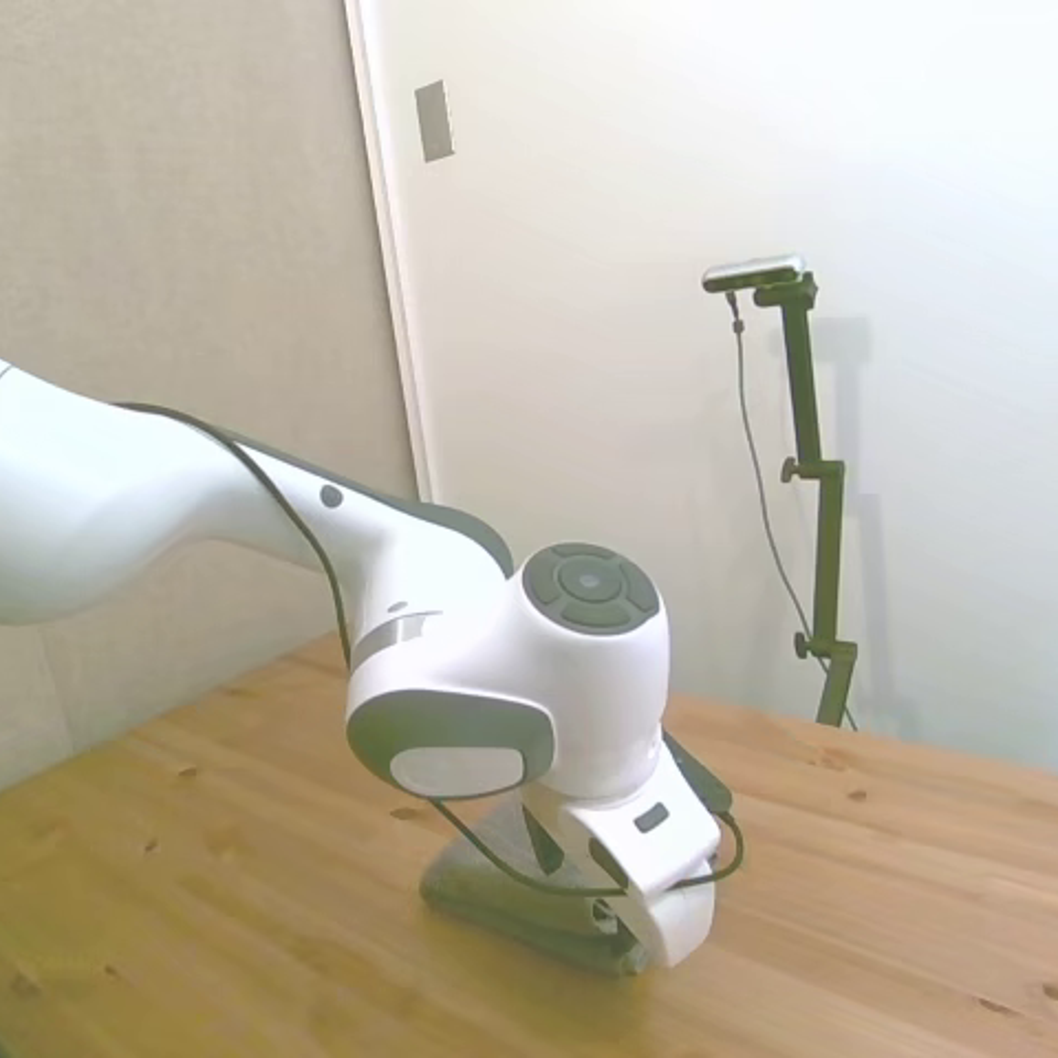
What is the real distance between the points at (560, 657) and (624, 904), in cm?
21.5
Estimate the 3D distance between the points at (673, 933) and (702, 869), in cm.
3.9
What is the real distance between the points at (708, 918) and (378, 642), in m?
0.259
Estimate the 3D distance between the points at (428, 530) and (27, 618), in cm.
22.3
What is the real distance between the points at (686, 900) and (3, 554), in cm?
39.7
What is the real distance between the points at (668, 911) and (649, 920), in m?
0.036
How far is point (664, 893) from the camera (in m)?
0.490
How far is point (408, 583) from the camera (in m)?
0.488
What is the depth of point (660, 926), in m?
0.495
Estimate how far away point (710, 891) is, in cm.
50.3
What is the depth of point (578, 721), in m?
0.447
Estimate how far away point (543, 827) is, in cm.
63.8
